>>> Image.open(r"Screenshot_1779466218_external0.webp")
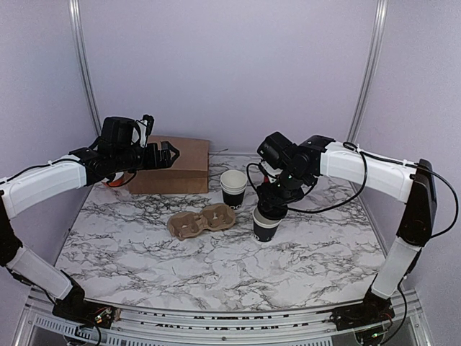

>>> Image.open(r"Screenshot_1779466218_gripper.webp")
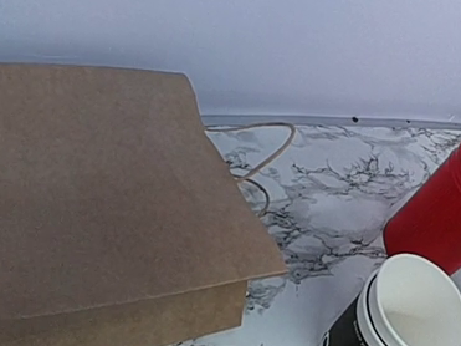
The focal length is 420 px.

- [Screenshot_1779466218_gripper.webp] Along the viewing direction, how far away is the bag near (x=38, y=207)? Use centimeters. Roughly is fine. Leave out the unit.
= 26
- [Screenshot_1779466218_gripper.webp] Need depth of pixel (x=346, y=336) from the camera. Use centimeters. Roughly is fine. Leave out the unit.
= 31
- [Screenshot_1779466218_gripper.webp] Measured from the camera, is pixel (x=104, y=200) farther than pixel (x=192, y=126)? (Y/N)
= N
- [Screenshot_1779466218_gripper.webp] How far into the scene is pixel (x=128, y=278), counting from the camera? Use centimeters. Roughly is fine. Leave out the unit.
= 24
